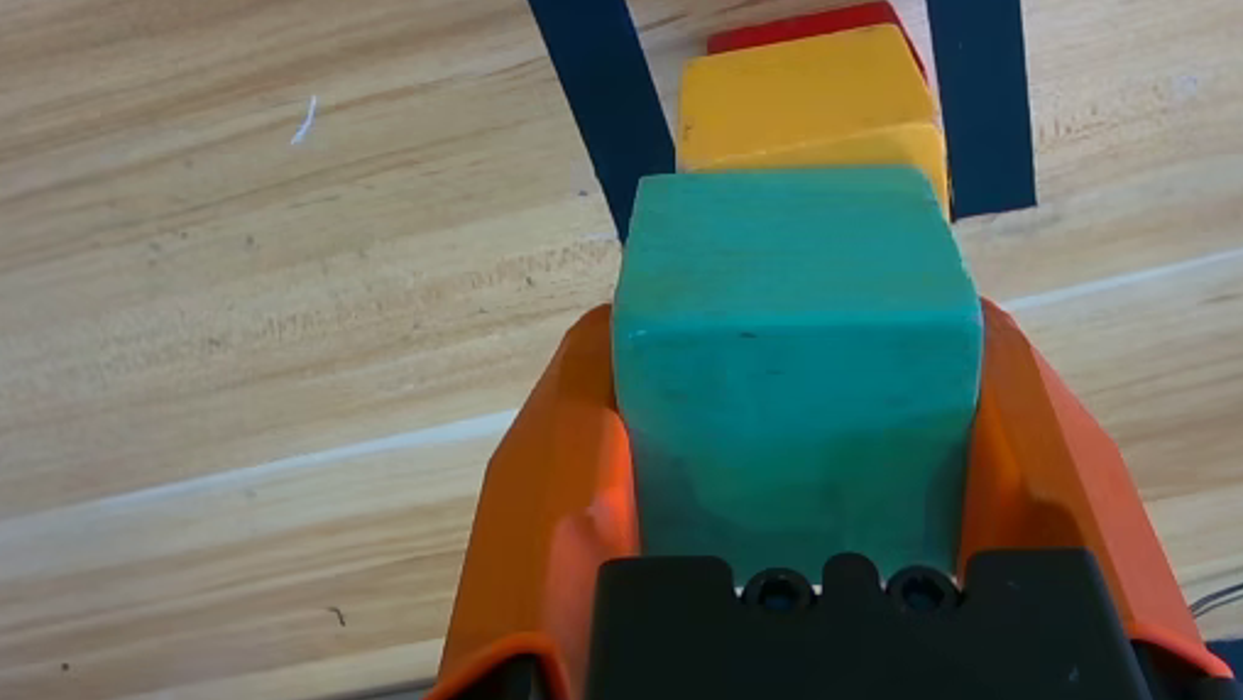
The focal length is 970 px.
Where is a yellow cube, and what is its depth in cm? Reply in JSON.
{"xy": [838, 99], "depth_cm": 14.6}
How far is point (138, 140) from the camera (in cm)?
22.0
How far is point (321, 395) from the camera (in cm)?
26.6
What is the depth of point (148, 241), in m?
0.24
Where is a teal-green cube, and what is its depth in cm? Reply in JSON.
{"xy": [794, 309], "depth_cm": 10.6}
